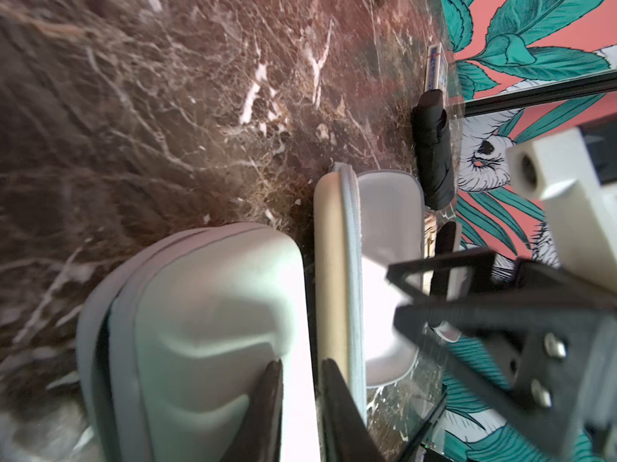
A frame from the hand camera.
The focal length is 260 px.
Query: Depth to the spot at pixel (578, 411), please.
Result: Around 0.108 metres.
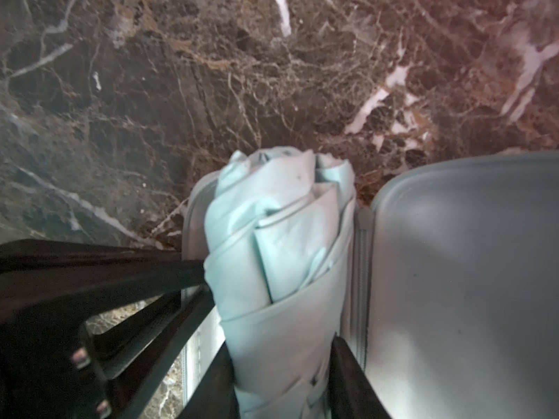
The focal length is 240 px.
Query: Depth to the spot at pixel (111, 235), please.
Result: Around 0.140 metres.
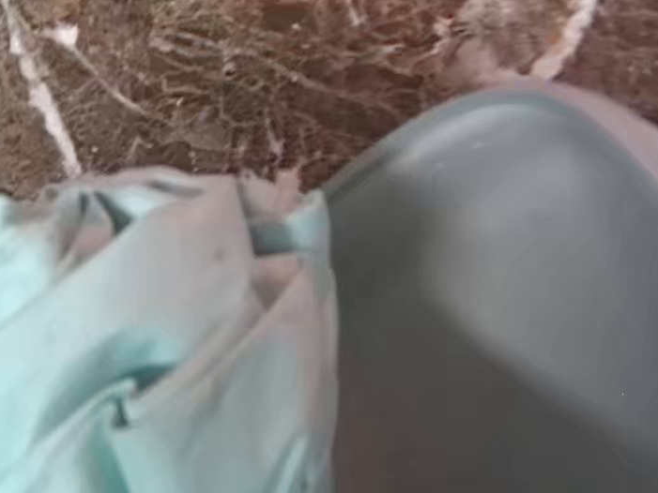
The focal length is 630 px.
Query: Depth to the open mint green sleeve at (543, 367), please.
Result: Around 0.153 metres.
